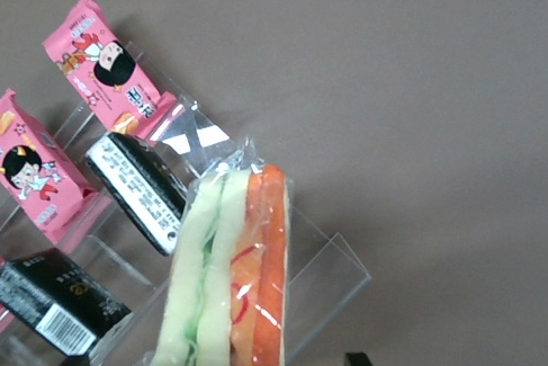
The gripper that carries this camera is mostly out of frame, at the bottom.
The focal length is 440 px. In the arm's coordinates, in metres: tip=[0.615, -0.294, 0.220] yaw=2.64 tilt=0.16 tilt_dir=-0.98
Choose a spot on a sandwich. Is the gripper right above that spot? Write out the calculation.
Sandwich: at (222, 311)
Where the gripper would land: (223, 354)
Offset right in the picture ≈ -0.003 m
Offset up in the picture ≈ 0.012 m
Picture right, in the arm's axes = (cos(yaw), sin(yaw)) = (cos(2.64), sin(2.64)) = (-0.877, 0.481)
Picture up, in the arm's axes = (-sin(yaw), cos(yaw)) = (-0.481, -0.877)
Move = offset right * picture right + offset up * picture up = -0.003 * (-0.877, 0.481) + 0.012 * (-0.481, -0.877) = (-0.003, -0.012) m
Goal = tip + move = (0.615, -0.294) + (-0.003, -0.012) = (0.612, -0.306) m
Distance to move = sqrt((-0.003)^2 + (-0.012)^2) = 0.012 m
Lined up (within 0.02 m)? 0.012 < 0.02, so yes
